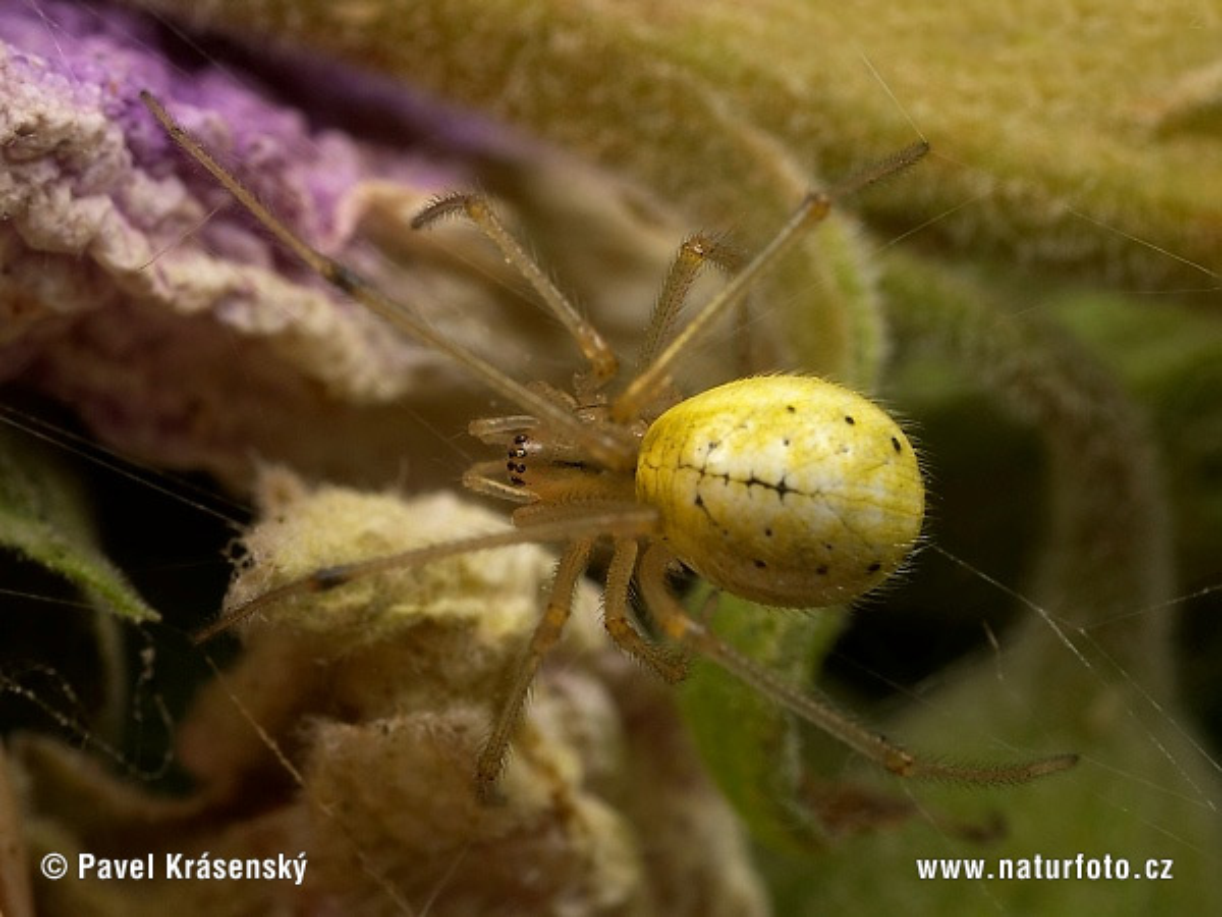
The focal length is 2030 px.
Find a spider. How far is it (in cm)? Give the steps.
Position in the image: (671, 475)
Edges: (149, 109), (1070, 761)
Apparent size = √((1070 - 149)² + (761 - 109)²) = 1128 px
True size ≈ 1.9 cm
Distance from the camera = focal length · true size / apparent size = 2030 · 1.9 / 1128 = 3.4 cm
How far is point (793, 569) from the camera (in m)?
0.032
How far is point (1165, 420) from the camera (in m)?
0.044
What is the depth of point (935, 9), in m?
0.037
